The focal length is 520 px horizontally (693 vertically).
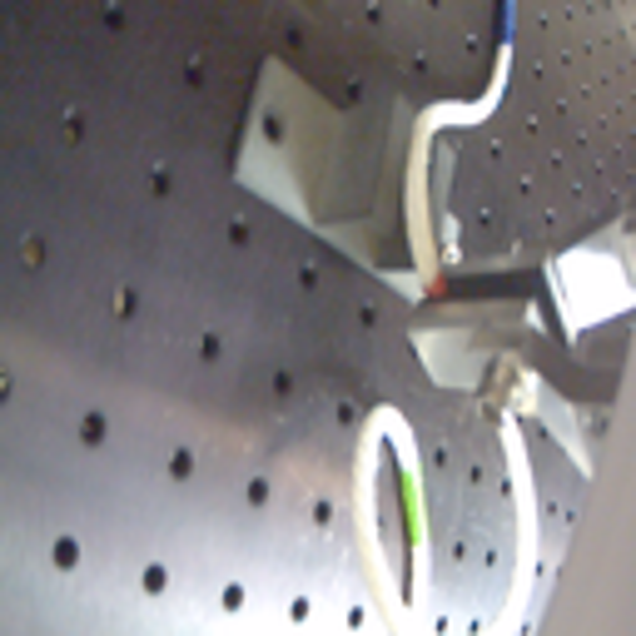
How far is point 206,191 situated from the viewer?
13.1cm

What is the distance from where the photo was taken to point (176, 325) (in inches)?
5.02

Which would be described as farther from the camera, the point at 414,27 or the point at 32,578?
the point at 414,27

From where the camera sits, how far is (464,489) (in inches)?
7.77

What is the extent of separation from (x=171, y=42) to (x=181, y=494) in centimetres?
8.8

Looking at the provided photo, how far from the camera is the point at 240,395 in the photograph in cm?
13.9

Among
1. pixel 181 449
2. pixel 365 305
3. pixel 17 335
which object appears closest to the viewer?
pixel 17 335

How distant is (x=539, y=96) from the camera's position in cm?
22.4

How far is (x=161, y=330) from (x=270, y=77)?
2.33 inches

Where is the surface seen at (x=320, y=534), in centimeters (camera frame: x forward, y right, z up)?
(15.6, -0.1, -4.9)

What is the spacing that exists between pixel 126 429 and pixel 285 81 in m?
0.082

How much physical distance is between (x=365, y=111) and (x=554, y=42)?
15.4cm

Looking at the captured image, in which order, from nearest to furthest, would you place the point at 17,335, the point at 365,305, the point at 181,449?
1. the point at 17,335
2. the point at 181,449
3. the point at 365,305

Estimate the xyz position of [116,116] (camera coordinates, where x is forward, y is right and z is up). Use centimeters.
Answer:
(11.6, -5.0, 3.7)

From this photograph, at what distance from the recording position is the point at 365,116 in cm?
14.0

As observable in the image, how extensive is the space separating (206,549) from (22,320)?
65 millimetres

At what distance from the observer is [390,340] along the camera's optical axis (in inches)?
6.70

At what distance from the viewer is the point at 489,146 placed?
201 mm

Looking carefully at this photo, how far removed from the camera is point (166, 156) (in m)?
0.124

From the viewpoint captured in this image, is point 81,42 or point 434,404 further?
point 434,404

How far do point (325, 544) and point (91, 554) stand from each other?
0.072m

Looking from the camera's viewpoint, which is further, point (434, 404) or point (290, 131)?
point (434, 404)

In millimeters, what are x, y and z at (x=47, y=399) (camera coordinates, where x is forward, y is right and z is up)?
(109, -63, -14)
